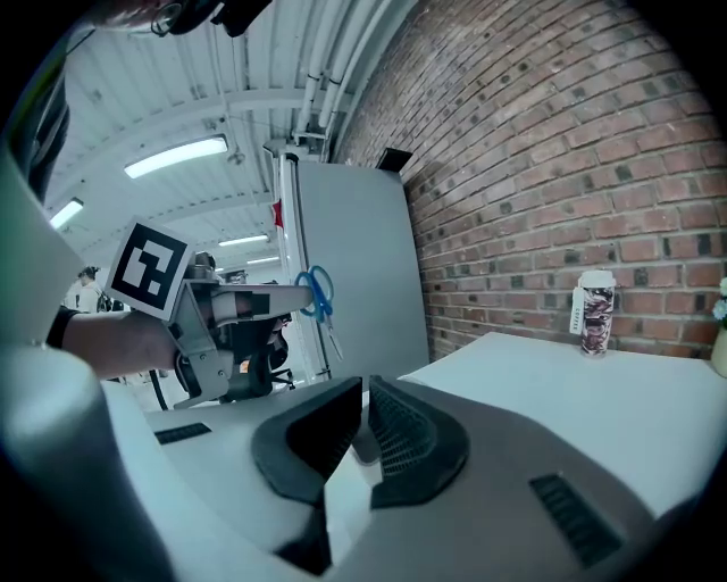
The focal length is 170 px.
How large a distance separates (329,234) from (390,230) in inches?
10.44

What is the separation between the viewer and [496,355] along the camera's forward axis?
1.218 ft

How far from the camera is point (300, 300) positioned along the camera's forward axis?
7.00 inches

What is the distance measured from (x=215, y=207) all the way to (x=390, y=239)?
3.444 metres

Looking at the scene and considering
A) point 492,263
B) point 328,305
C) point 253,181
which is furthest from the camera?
point 253,181

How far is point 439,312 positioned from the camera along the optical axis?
2.564 feet

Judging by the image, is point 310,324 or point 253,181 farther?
point 253,181

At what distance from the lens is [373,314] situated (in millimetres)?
673

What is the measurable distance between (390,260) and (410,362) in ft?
1.538

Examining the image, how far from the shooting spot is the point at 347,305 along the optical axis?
63.0 cm

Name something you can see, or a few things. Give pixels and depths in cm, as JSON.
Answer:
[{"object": "scissors", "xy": [318, 294], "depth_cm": 22.1}]

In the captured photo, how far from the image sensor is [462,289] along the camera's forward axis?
2.083ft

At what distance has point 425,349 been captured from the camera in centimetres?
78.7

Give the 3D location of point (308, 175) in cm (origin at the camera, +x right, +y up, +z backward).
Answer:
(-21.2, 45.5, -56.9)

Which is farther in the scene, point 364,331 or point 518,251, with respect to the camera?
point 364,331

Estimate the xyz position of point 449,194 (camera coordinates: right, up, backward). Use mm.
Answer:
(344, 398, -594)

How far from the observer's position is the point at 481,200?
48.1 centimetres

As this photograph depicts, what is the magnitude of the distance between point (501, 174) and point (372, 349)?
771mm
